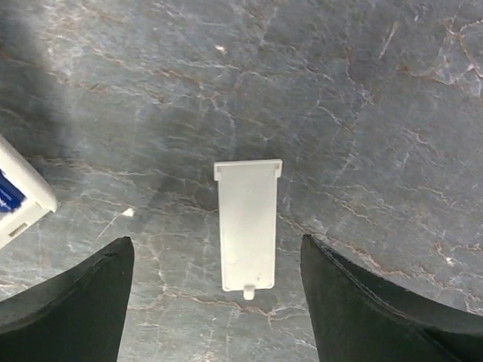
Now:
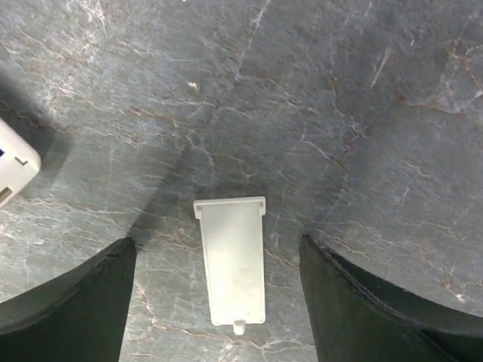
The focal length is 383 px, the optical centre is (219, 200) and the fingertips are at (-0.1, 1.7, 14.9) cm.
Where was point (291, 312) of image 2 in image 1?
[298, 278]
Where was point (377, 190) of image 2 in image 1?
[381, 155]
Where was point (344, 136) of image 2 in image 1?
[355, 103]
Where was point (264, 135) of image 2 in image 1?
[283, 100]
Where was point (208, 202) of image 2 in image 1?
[228, 163]
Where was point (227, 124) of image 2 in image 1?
[249, 88]
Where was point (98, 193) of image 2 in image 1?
[120, 154]
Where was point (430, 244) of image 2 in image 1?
[425, 208]
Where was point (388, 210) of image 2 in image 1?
[390, 175]
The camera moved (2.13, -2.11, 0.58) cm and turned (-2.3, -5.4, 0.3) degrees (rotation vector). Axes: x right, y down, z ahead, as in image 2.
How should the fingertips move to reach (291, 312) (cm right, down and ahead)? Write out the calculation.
In image 1: (298, 278)
Lens distortion: small
Corrected for the turn = (298, 278) rotated by (2.3, 5.4, -0.3) degrees = (336, 263)
Disparity in y = 263 - 312 = -49 px
Pixels from centre = 263 - 200 = 63 px
Depth = (focal length * move down - pixels from centre * move ahead) / disparity = (383 * (-2.11) - 63 * 0.58) / (-49) = (-808.13 - 36.54) / (-49) = -844.67 / (-49) = 17.2 cm
Right of the camera = (x - centre x) * depth / focal length = (291 - 219) * 17.2 / 383 = 3.2 cm
Down from the camera = (y - centre y) * depth / focal length = (312 - 200) * 17.2 / 383 = 5.0 cm
From the fingertips = (right, down, depth) - fingertips = (3.2, 5.0, 17.2) - (-0.1, 1.7, 14.9) = (3.3, 3.3, 2.3) cm
Between the fingers? no
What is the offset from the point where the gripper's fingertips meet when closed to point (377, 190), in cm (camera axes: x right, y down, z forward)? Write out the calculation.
In image 1: (381, 155)
Lens distortion: small
Corrected for the turn = (381, 155) rotated by (2.3, 5.4, -0.3) degrees = (426, 136)
Disparity in y = 136 - 190 = -54 px
Pixels from centre = 136 - 200 = -64 px
Depth = (focal length * move down - pixels from centre * move ahead) / disparity = (383 * (-2.11) - (-64) * 0.58) / (-54) = (-808.13 - (-37.12)) / (-54) = -771.01 / (-54) = 14.3 cm
Right of the camera = (x - centre x) * depth / focal length = (377 - 219) * 14.3 / 383 = 5.9 cm
Down from the camera = (y - centre y) * depth / focal length = (190 - 200) * 14.3 / 383 = -0.4 cm
From the fingertips = (right, down, depth) - fingertips = (5.9, -0.4, 14.3) - (-0.1, 1.7, 14.9) = (6.0, -2.1, -0.6) cm
Between the fingers? no
